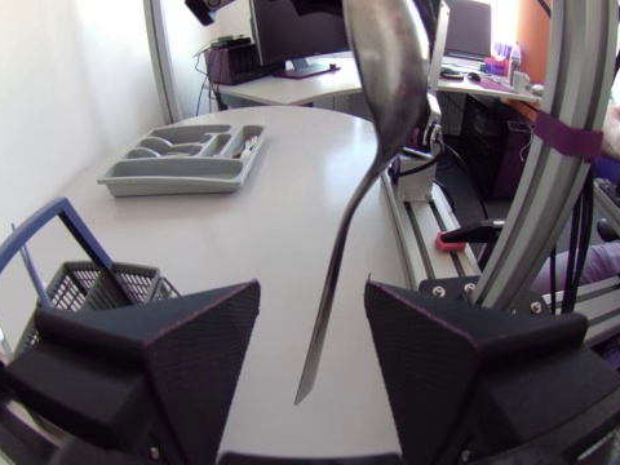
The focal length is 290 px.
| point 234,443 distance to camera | 22.2 cm |
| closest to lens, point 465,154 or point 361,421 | point 361,421 |
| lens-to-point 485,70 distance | 156.8 cm |
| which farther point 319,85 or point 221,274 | point 319,85 |
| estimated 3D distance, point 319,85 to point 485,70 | 136.9 cm |
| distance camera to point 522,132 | 124.2 cm |
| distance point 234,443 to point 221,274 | 22.8 cm |
